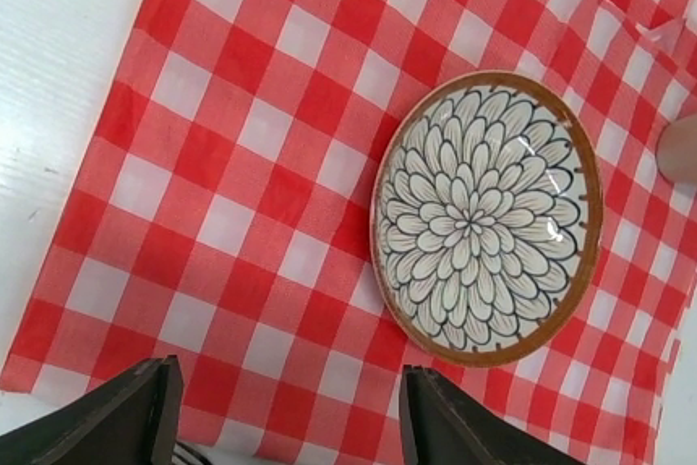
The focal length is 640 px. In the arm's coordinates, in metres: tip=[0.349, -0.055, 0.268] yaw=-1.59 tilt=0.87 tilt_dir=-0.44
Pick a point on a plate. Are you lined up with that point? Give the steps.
Plate: at (485, 214)
Spot straight below the gripper: (116, 291)
Error right in the image ≈ 0.265 m
Error up in the image ≈ 0.051 m
Image right, in the arm's axes = (cos(yaw), sin(yaw)) = (cos(-1.59), sin(-1.59)) = (-0.019, -1.000)
Image up, in the arm's axes = (-sin(yaw), cos(yaw)) = (1.000, -0.019)
Move = error right × image right + error up × image up = 0.265 × (-0.019, -1.000) + 0.051 × (1.000, -0.019) = (0.046, -0.266) m
Goal = tip + move = (0.349, -0.055) + (0.046, -0.266) = (0.395, -0.321) m
Distance to move = √(0.046² + (-0.266)²) = 0.270 m
Lined up (within 0.02 m)? 0.270 ≥ 0.02, so no
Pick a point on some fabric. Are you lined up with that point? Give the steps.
Fabric: at (290, 33)
Spot straight below the gripper: (116, 291)
Error right in the image ≈ 0.107 m
Error up in the image ≈ 0.160 m
Image right, in the arm's axes = (cos(yaw), sin(yaw)) = (cos(-1.59), sin(-1.59)) = (-0.019, -1.000)
Image up, in the arm's axes = (-sin(yaw), cos(yaw)) = (1.000, -0.019)
Move = error right × image right + error up × image up = 0.107 × (-0.019, -1.000) + 0.160 × (1.000, -0.019) = (0.158, -0.110) m
Goal = tip + move = (0.349, -0.055) + (0.158, -0.110) = (0.507, -0.165) m
Distance to move = √(0.158² + (-0.110)²) = 0.193 m
Lined up (within 0.02 m)? 0.193 ≥ 0.02, so no
